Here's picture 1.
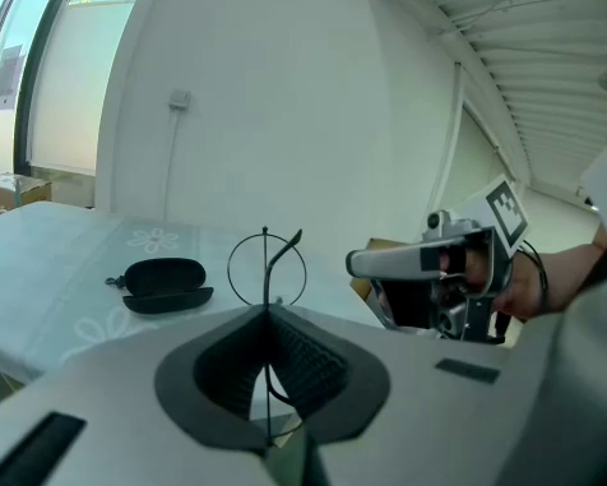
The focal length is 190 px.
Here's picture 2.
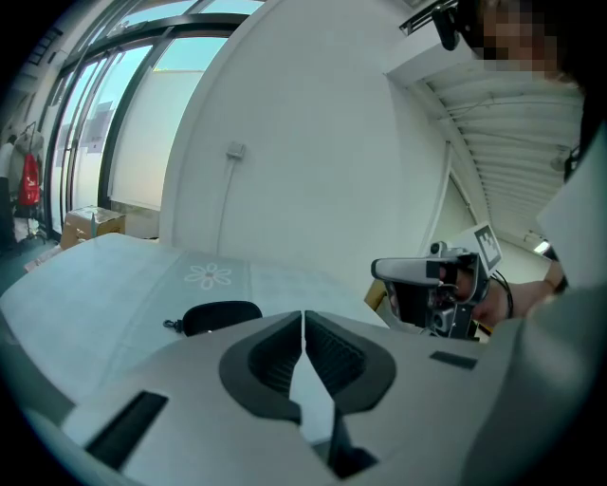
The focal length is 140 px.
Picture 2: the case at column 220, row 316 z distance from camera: 261 millimeters
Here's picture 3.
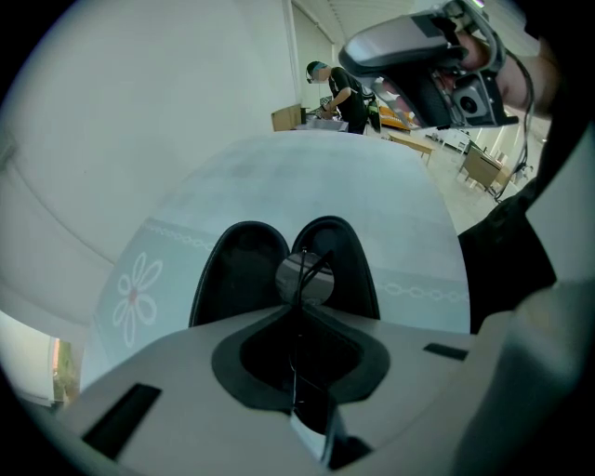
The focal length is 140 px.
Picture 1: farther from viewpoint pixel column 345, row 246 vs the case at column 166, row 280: pixel column 345, row 246
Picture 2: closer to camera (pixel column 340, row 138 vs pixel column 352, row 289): pixel column 340, row 138
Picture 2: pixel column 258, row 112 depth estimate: 615 millimeters
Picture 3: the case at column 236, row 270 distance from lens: 133 millimeters
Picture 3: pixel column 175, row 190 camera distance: 290 millimeters
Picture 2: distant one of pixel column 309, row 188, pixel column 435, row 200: pixel column 435, row 200
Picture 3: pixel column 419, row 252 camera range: 138 millimeters
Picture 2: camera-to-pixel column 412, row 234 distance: 1209 millimeters
